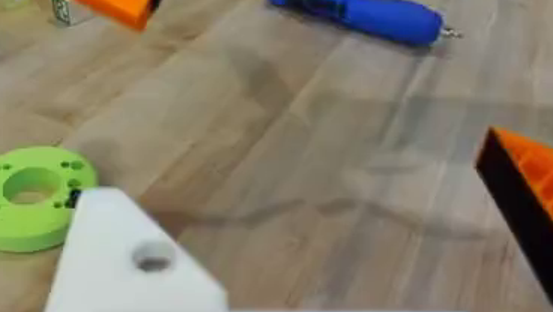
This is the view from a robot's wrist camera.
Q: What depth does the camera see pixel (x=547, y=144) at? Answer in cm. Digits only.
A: 50.4
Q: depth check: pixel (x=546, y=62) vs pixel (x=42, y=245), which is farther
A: pixel (x=546, y=62)
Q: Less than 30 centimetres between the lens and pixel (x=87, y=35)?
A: no
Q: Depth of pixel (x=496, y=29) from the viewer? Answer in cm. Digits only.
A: 67.4
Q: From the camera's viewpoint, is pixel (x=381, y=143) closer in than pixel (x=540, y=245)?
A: no
